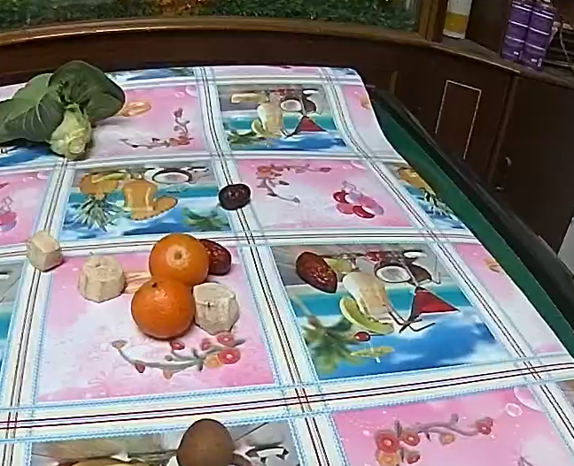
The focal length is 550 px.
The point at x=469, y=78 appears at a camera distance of 1.344m.
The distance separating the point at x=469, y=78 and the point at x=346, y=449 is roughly 1.310m.
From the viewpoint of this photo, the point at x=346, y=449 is 0.228m away.
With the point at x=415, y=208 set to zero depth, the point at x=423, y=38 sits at 0.907m.
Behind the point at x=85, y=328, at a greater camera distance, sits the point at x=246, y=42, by 0.973m.
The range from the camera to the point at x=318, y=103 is 0.585m.
